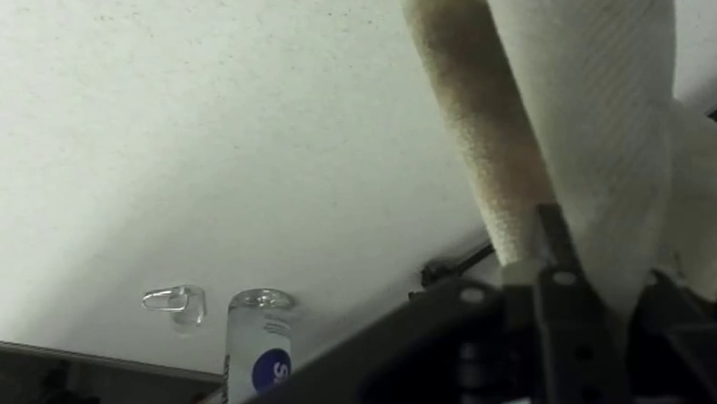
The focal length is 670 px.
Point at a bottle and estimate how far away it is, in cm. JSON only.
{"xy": [259, 348], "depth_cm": 73.3}
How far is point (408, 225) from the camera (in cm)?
72.5
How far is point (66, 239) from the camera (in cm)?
65.3
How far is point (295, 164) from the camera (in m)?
0.61
